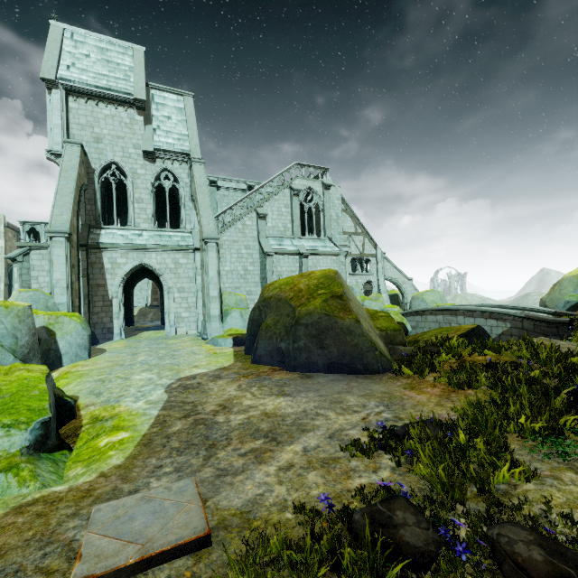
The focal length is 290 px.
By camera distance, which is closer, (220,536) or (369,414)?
(220,536)

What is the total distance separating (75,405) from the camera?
650 cm

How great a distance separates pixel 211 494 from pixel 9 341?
967cm

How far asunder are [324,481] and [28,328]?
11030 mm

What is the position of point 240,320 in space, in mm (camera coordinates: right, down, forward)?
(-2884, 1860, 17250)

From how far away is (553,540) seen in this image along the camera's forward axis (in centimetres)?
213

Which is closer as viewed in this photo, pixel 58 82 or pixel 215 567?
pixel 215 567

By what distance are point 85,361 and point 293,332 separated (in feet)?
29.1

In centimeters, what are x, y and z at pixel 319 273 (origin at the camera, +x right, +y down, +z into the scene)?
(126, -66, 1202)

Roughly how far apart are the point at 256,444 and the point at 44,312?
12195mm

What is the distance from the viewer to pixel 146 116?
20312mm

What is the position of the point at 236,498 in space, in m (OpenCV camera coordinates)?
(-0.59, 2.33, 3.22)

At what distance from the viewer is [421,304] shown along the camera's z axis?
28.4m

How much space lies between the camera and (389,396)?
247 inches

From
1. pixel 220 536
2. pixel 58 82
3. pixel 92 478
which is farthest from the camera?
pixel 58 82

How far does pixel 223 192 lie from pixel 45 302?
15.9 meters

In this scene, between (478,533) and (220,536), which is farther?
(220,536)

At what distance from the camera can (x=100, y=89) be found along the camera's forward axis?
1820 cm

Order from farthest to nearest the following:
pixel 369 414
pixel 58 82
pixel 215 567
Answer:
pixel 58 82
pixel 369 414
pixel 215 567

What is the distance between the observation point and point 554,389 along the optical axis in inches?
206

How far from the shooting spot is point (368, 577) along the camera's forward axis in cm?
202

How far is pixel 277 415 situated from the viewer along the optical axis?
5.62 metres

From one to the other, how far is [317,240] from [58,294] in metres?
18.4
